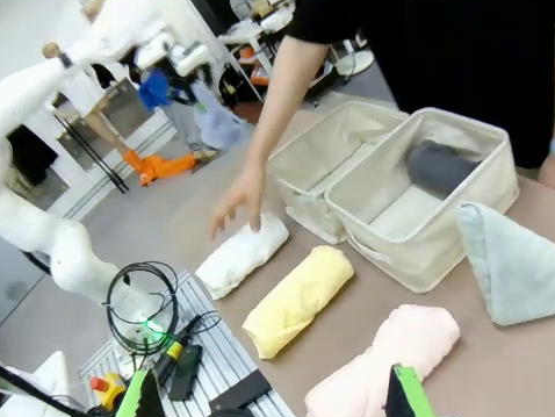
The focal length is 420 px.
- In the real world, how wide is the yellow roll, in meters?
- Around 0.085 meters across.
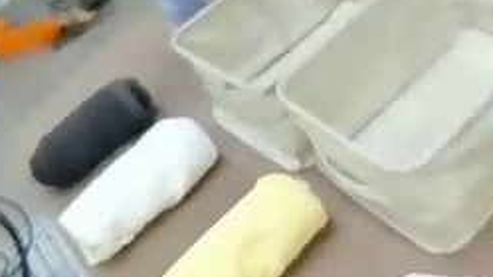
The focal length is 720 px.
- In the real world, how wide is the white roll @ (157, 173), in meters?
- Around 0.085 meters across.
